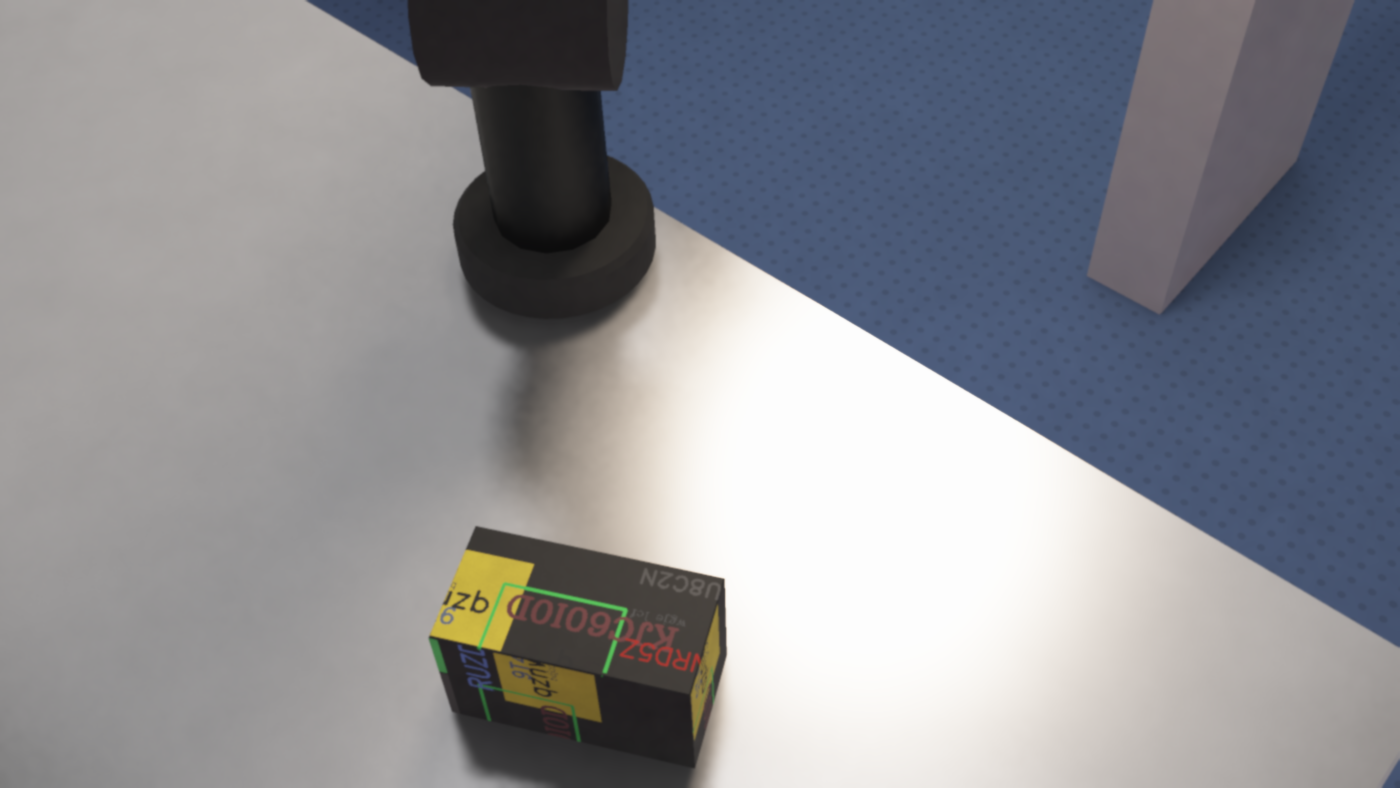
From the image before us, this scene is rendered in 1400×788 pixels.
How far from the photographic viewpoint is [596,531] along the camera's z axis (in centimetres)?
87.6

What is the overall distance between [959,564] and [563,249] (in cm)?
31.1

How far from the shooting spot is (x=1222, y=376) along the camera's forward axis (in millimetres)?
2108

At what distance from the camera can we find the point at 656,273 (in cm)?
99.9

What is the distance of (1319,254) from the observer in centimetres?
224.5

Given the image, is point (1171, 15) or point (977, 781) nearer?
point (977, 781)

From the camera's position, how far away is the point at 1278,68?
6.554 ft

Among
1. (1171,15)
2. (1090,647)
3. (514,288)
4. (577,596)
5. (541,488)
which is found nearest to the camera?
(577,596)

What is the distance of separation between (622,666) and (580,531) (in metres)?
0.153

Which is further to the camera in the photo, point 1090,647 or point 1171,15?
point 1171,15

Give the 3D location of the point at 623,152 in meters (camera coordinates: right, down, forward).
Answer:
(-0.119, -0.374, 2.420)

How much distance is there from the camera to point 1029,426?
206.4cm

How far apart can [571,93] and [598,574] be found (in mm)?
281

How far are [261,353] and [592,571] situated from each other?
12.41 inches

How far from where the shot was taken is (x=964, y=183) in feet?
7.730

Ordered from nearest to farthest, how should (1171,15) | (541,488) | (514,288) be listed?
(541,488)
(514,288)
(1171,15)

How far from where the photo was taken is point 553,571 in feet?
2.522

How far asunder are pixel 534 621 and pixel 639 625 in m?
0.051

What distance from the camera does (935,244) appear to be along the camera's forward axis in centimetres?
227.8

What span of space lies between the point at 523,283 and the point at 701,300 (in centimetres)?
11.3

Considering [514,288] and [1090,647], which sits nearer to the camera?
[1090,647]

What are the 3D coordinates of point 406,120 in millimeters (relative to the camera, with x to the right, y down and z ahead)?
(-207, -193, 1099)

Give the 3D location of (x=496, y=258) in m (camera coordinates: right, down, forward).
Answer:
(-0.126, -0.084, 0.963)
